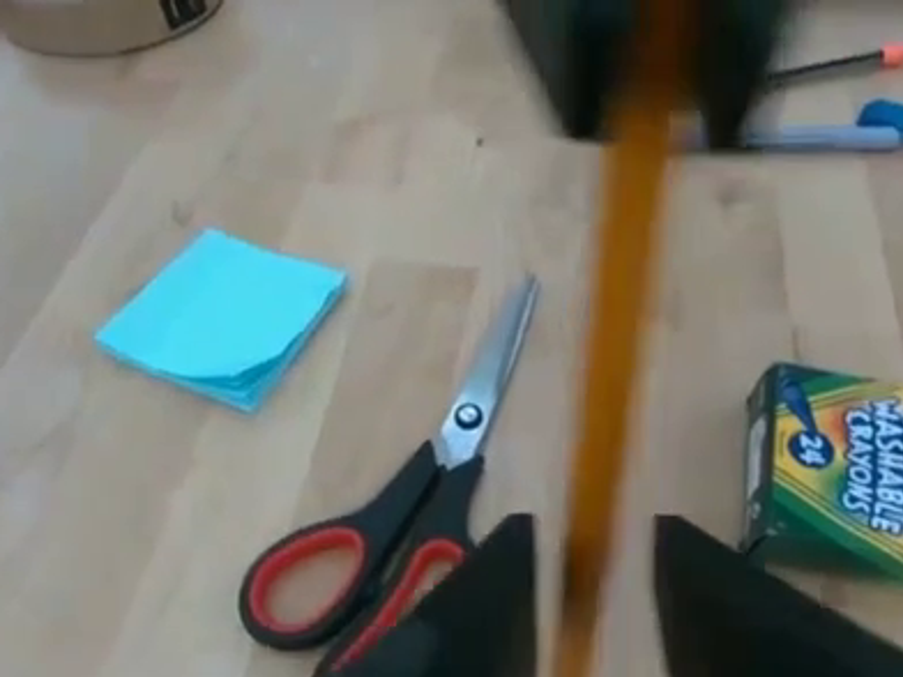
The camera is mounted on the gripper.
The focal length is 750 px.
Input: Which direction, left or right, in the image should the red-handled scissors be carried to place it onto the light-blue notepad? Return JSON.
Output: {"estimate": "left"}
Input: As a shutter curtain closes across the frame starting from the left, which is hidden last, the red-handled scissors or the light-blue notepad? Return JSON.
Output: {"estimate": "the red-handled scissors"}
